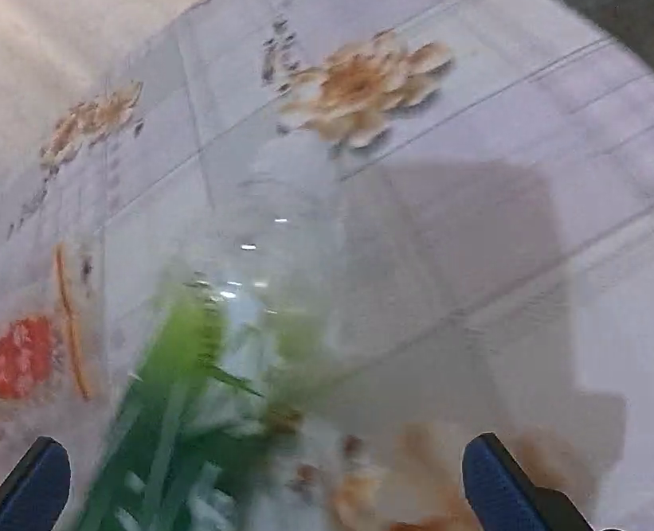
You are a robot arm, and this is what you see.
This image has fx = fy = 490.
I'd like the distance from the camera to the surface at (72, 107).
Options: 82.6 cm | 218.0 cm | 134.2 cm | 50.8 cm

50.8 cm

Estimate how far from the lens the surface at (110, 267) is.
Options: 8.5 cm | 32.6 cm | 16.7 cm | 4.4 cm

32.6 cm

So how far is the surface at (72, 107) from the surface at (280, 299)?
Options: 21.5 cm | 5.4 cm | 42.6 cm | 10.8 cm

42.6 cm

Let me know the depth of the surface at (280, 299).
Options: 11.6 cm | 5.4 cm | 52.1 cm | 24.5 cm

24.5 cm

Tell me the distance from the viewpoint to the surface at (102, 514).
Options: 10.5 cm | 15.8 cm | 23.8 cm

15.8 cm

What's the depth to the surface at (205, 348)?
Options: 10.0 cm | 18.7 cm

18.7 cm

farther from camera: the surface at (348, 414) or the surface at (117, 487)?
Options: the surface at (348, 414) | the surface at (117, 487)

the surface at (348, 414)

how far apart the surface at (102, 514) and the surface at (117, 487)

1.3 cm.

